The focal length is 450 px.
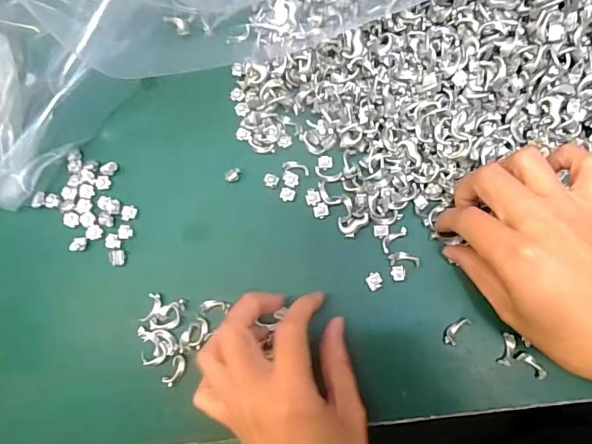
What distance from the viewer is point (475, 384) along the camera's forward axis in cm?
25.7

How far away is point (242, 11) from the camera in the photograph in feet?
1.055

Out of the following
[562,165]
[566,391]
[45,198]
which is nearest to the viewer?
[562,165]

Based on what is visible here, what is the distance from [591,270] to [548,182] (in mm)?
47

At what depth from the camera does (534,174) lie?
21.4 cm

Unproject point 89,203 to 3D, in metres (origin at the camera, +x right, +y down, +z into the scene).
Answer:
(-0.133, -0.011, 0.312)

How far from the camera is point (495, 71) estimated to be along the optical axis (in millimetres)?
271

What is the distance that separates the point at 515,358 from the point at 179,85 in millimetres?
282

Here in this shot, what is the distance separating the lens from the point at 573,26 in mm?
258

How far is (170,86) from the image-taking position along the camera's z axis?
1.065ft

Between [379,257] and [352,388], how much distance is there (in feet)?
0.267

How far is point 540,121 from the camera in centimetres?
27.2

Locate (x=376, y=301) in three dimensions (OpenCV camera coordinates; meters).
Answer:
(0.051, 0.050, 0.274)

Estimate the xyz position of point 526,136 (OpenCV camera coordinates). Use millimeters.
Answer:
(148, -55, 277)

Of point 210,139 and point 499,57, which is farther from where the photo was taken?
point 210,139

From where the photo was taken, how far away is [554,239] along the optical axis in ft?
0.646

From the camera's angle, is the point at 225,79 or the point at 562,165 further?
the point at 225,79

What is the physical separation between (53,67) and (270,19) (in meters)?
0.141

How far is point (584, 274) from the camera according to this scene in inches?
7.59

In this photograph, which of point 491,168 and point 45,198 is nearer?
point 491,168

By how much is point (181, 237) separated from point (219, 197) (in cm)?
3.6

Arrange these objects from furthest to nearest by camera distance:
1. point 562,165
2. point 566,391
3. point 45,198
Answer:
point 45,198 > point 566,391 > point 562,165
